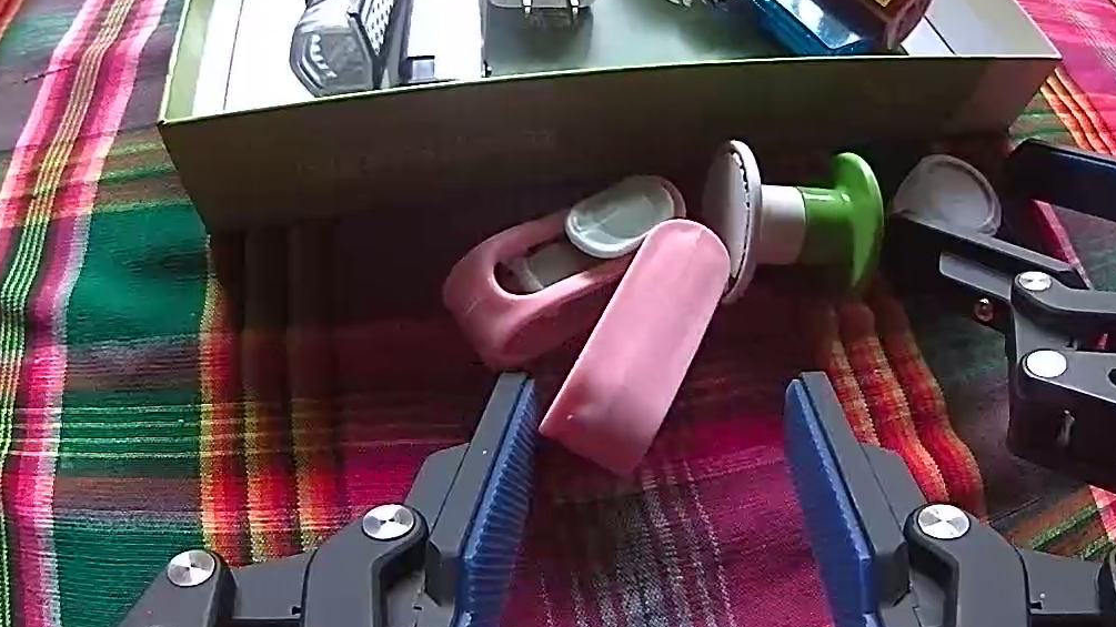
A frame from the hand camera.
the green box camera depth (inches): 5.5
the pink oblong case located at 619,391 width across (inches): 0.7
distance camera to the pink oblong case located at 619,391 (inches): 4.2
